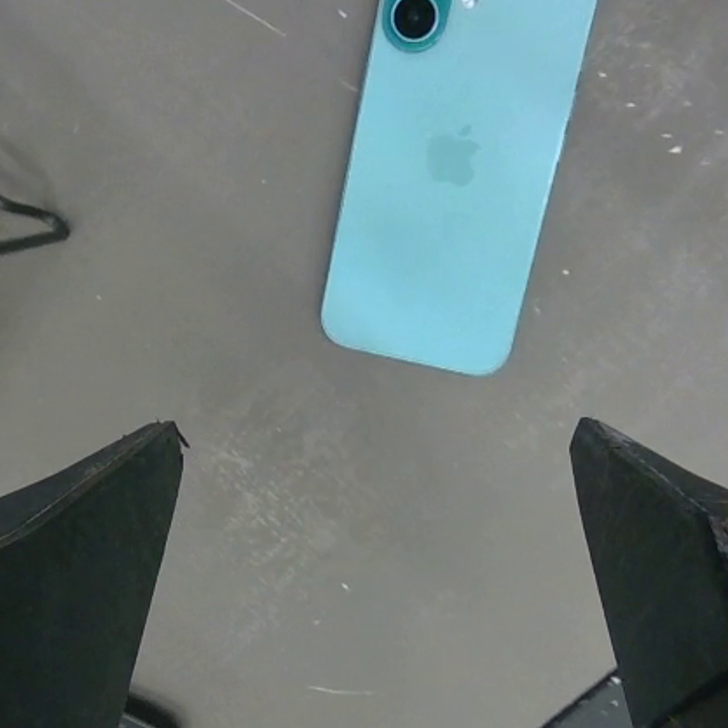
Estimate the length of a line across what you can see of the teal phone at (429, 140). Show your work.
Actual span ≈ 7.1 cm
Endpoints: (356, 125), (555, 168)
Apparent span = sqrt((555 - 356)^2 + (168 - 125)^2) = 204 px
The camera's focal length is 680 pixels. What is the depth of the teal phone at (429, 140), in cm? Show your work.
Depth = focal length * actual span / apparent span = 680 * 7.1 / 204 = 23.7 cm
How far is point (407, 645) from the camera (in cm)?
28.5
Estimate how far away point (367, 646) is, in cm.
28.8
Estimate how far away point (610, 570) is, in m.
0.125
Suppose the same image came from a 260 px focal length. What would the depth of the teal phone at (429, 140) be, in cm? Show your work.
Depth = focal length * actual span / apparent span = 260 * 7.1 / 204 = 9.0 cm
